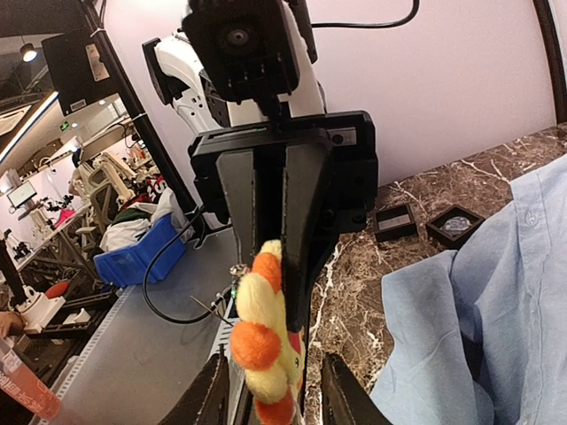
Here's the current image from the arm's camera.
Operator: Because of the garment at pixel [497, 292], which side of the frame is the safe lane, right or left?
Robot: left
Operator: For someone facing the lens head-on, which arm, left or right, could reach the garment at pixel [497, 292] without crossing their body?
Robot: left
